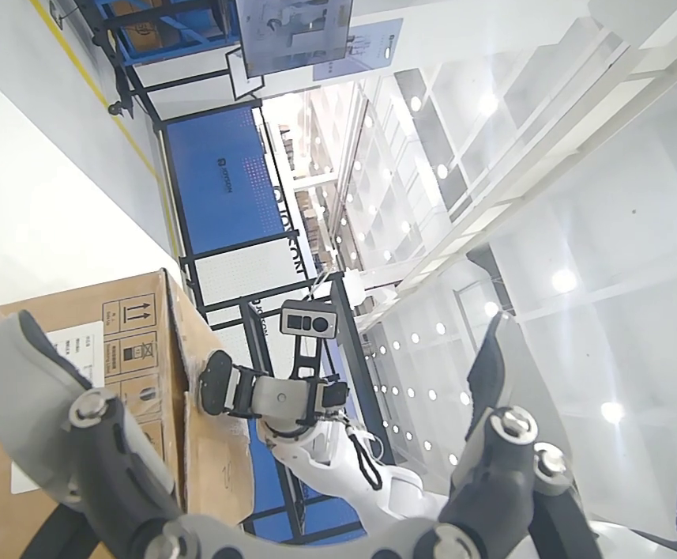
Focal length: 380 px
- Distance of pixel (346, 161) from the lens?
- Approximately 5.755 m.
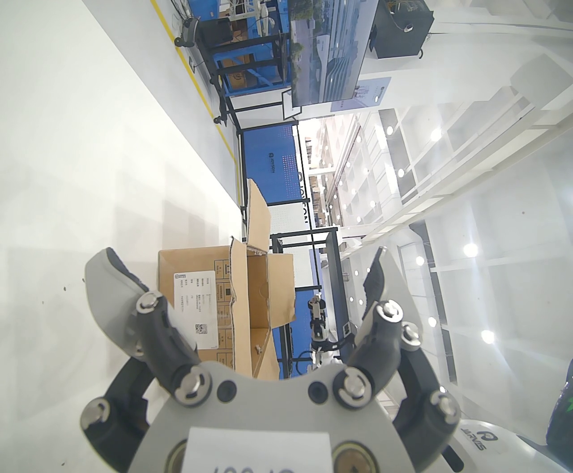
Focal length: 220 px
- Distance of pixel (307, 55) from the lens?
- Approximately 2.224 m.
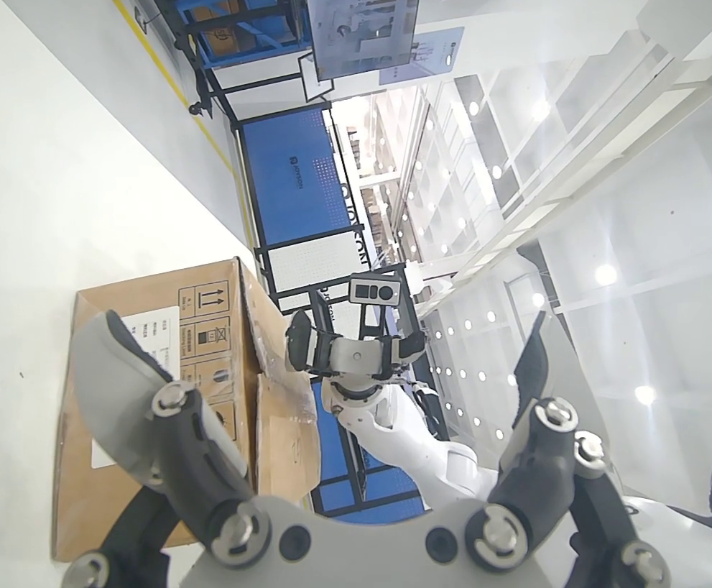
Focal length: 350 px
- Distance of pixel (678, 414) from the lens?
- Approximately 3.735 m.
